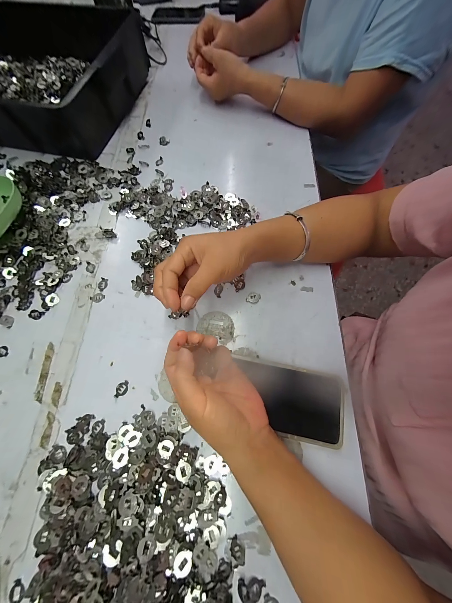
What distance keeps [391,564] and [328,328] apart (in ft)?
0.722

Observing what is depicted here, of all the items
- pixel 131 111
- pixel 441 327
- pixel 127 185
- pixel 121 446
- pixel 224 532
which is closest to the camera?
pixel 441 327

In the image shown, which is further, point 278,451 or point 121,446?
point 121,446

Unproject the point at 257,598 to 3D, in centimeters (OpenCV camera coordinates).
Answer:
(3.1, 29.1, 21.1)

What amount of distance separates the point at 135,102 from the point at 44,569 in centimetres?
81.8

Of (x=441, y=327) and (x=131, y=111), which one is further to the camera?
(x=131, y=111)

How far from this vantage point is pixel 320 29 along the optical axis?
0.494m

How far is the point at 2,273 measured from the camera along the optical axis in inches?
14.20

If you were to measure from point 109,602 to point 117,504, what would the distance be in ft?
0.223

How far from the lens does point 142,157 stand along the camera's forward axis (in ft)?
1.478

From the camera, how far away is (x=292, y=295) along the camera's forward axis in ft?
1.079

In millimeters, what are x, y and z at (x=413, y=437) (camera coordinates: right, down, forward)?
(172, 125, 197)

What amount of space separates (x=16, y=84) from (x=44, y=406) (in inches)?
27.67

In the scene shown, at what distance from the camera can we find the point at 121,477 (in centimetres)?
24.5

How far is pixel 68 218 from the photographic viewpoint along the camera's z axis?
1.314ft

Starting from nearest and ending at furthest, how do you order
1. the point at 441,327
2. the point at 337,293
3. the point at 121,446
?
the point at 441,327 < the point at 121,446 < the point at 337,293

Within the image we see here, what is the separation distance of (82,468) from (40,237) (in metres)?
0.366

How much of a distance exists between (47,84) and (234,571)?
0.900 metres

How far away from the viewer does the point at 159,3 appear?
75.4 cm

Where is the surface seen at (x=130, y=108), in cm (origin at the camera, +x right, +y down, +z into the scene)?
(-22.7, -46.0, 51.2)

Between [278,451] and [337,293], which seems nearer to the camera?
[278,451]

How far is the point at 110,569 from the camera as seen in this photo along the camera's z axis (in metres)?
0.202

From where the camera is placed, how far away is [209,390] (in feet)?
0.681
